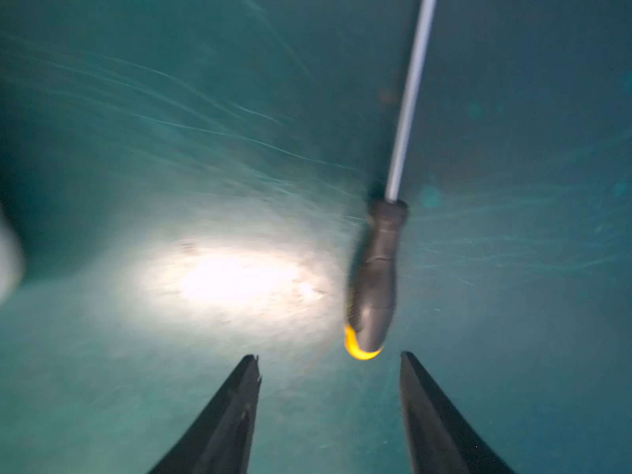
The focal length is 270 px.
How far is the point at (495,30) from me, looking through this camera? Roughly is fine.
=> Maybe 12cm.
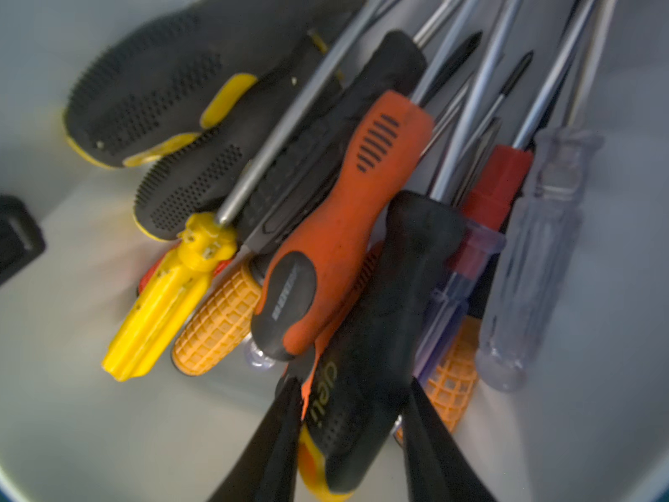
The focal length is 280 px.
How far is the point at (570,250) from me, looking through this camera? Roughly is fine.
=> Maybe 9cm.
